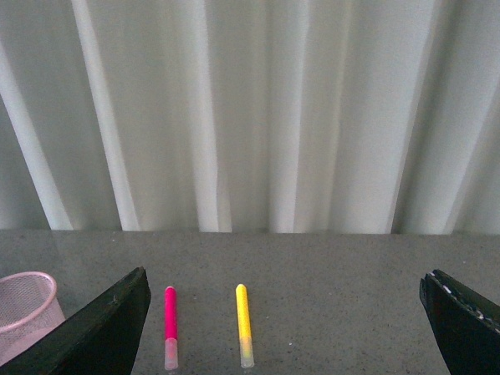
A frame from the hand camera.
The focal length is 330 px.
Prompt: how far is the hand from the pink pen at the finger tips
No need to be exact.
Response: 39 cm

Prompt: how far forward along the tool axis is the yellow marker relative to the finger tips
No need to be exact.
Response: 23 cm

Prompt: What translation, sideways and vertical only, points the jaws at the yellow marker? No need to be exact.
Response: left 2 cm, down 29 cm

